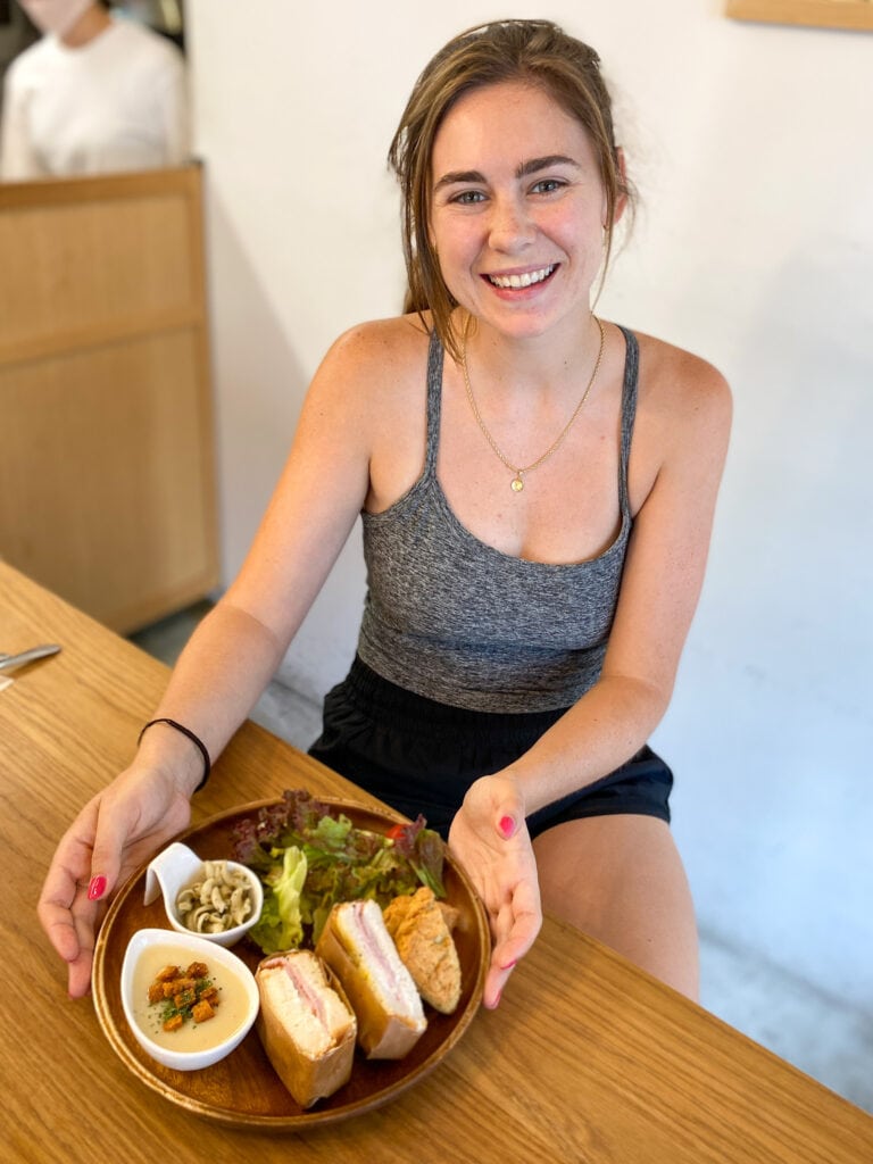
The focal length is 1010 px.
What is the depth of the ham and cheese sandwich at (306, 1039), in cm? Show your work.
Endpoints: (273, 956), (337, 1092)
Actual span ≈ 11.1 cm
Span in pixels = √((337 − 273)² + (1092 − 956)²) = 150 px
Distance = focal length × actual span / span in pixels = 1010 × 11.1 / 150 = 74.7 cm
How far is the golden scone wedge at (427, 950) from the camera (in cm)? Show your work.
Endpoints: (401, 895), (454, 1012)
Actual span ≈ 10.3 cm
Span in pixels = √((454 − 401)² + (1012 − 895)²) = 128 px
Distance = focal length × actual span / span in pixels = 1010 × 10.3 / 128 = 81.3 cm
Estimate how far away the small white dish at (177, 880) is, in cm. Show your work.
Endpoints: (145, 875), (260, 917)
Actual span ≈ 10.5 cm
Span in pixels = √((260 − 145)² + (917 − 875)²) = 122 px
Distance = focal length × actual span / span in pixels = 1010 × 10.5 / 122 = 86.9 cm
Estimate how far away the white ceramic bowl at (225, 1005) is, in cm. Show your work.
Endpoints: (182, 933), (182, 1071)
Actual span ≈ 10.7 cm
Span in pixels = 1071 − 933 = 138 px
Distance = focal length × actual span / span in pixels = 1010 × 10.7 / 138 = 78.3 cm
